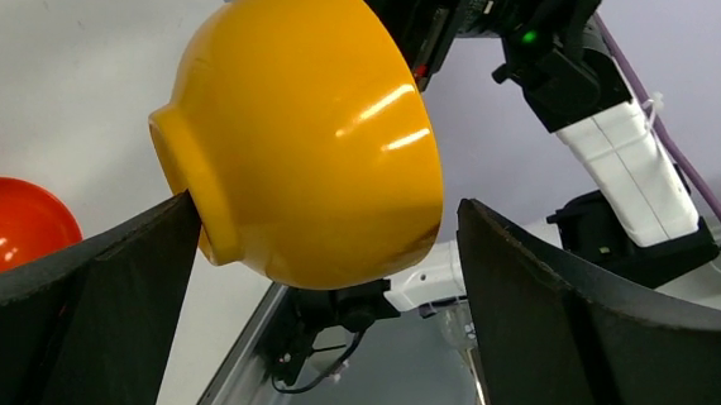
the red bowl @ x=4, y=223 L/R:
left
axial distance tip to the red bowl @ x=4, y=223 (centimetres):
10.7
